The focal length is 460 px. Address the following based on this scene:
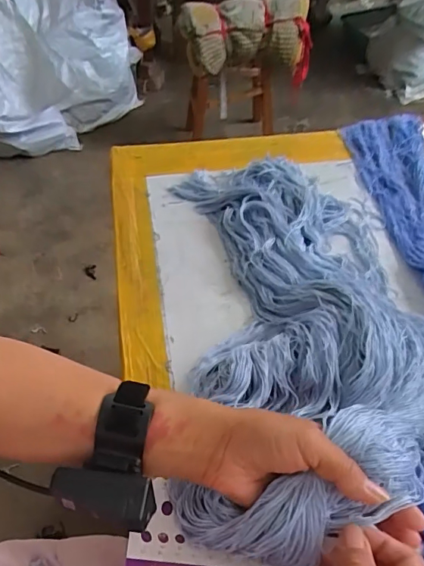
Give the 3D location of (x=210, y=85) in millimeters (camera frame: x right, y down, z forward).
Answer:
(-22, -673, 1834)

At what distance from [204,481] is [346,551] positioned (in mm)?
103

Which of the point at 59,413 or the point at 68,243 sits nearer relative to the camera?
the point at 59,413

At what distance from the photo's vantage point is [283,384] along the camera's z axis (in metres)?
0.409

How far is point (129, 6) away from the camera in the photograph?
2.065 m

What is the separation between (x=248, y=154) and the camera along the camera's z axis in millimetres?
736

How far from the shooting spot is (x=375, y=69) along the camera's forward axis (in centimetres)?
242.3

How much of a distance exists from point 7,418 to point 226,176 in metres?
0.489

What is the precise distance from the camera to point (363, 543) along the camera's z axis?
281mm

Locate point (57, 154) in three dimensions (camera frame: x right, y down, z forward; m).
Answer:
(-0.638, -0.500, 1.974)

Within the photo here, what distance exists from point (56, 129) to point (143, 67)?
637 mm

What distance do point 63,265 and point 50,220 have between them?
0.265 metres

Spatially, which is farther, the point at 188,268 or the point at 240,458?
the point at 188,268

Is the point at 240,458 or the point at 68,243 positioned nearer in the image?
the point at 240,458

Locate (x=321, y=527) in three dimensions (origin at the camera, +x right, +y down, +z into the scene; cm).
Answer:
(7.4, 16.5, 29.2)

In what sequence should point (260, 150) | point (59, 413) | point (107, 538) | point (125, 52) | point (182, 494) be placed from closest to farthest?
point (59, 413) < point (182, 494) < point (107, 538) < point (260, 150) < point (125, 52)

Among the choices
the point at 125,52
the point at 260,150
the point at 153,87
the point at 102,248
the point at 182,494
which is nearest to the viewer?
the point at 182,494

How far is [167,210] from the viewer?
25.26 inches

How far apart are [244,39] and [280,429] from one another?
1616 mm

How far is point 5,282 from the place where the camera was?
1545 mm

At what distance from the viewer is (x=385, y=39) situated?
2.436m

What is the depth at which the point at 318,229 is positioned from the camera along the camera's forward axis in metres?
0.599

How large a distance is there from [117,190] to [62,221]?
3.699 ft
